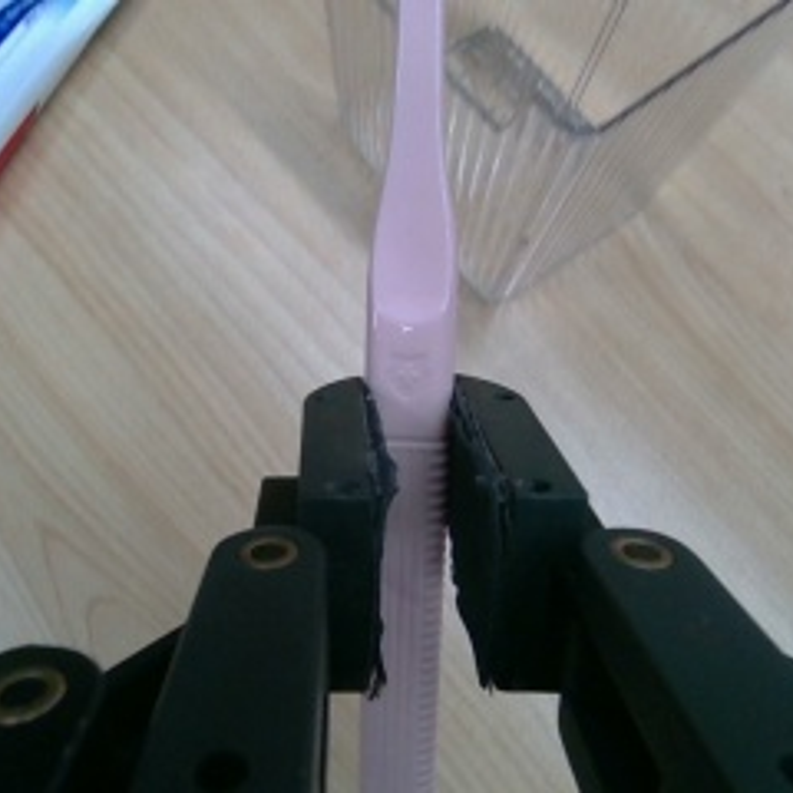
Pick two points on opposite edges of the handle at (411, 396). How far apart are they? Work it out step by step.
Actual size ~ 1.1 cm
Opposite edges: (370, 395), (449, 398)
Apparent size = sqrt((449 - 370)**2 + (398 - 395)**2) = 79 px
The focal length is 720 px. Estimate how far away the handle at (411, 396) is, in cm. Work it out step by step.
Depth = focal length * actual size / apparent size = 720 * 1.1 / 79 = 10.0 cm
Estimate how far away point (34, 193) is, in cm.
27.3
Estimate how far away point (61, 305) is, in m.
0.260
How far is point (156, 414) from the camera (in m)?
0.248
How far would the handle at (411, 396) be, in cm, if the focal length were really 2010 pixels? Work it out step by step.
Depth = focal length * actual size / apparent size = 2010 * 1.1 / 79 = 28.0 cm
